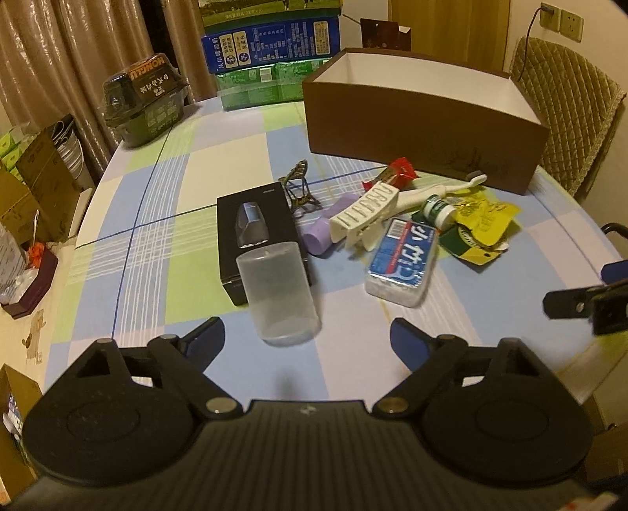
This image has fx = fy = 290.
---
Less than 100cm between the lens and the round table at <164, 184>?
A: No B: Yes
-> B
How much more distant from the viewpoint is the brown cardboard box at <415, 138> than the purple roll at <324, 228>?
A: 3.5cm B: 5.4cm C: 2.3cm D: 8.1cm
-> B
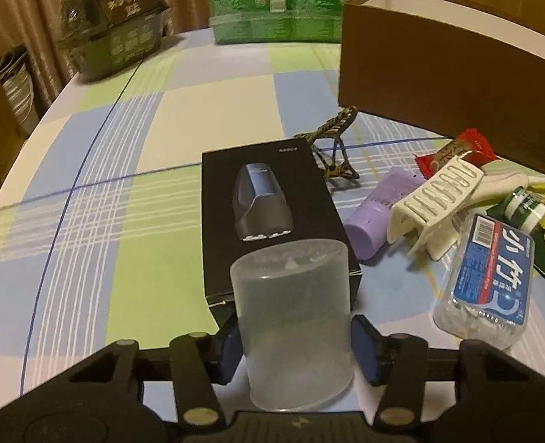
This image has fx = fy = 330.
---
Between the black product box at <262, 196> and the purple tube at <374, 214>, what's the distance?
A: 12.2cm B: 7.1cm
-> B
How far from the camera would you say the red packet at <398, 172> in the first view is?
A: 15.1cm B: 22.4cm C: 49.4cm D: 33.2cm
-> D
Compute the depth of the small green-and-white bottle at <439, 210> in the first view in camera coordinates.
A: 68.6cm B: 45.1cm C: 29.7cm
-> C
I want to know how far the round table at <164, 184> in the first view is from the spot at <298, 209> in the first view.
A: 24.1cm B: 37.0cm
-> A
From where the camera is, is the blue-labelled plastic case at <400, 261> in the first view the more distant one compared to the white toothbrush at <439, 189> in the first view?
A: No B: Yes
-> A
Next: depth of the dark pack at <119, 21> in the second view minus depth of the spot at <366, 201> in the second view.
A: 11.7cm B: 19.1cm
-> B
